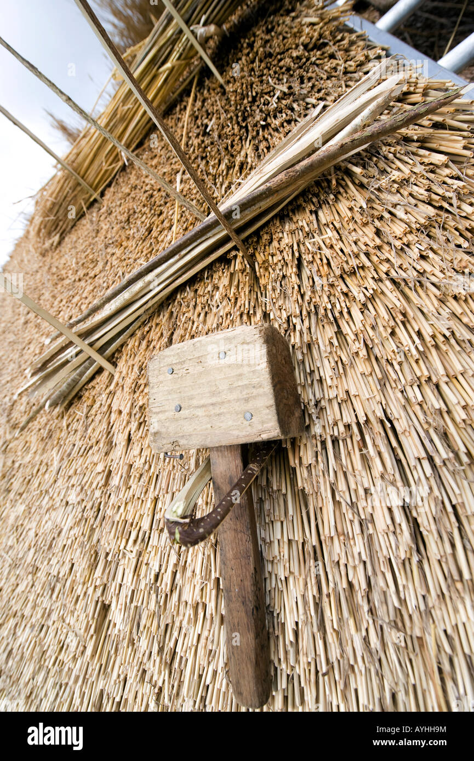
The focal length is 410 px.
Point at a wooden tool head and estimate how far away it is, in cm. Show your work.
Pixel: (223, 390)
Edges: (148, 409), (293, 375)
Size in the image = √((293 - 148)² + (409 - 375)²) = 149 px
Actual size ≈ 14.1 cm
Depth = focal length × actual size / size in the image = 410 × 14.1 / 149 = 38.8 cm
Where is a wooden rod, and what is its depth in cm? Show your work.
Pixel: (241, 586)
Edges: (228, 447), (255, 707)
Size in the image = √((255 - 228)² + (707 - 447)²) = 261 px
Actual size ≈ 24.2 cm
Depth = focal length × actual size / size in the image = 410 × 24.2 / 261 = 38.0 cm
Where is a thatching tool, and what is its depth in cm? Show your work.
Pixel: (228, 419)
Edges: (218, 334), (246, 705)
Size in the image = √((246 - 218)² + (705 - 334)²) = 372 px
Actual size ≈ 34.8 cm
Depth = focal length × actual size / size in the image = 410 × 34.8 / 372 = 38.4 cm
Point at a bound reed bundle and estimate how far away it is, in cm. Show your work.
Pixel: (211, 235)
Edges: (28, 384), (400, 77)
Size in the image = √((400 - 28)² + (384 - 77)²) = 482 px
Actual size ≈ 58.6 cm
Depth = focal length × actual size / size in the image = 410 × 58.6 / 482 = 49.8 cm
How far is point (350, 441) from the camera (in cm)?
38.8
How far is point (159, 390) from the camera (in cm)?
42.6
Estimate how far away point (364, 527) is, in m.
0.370
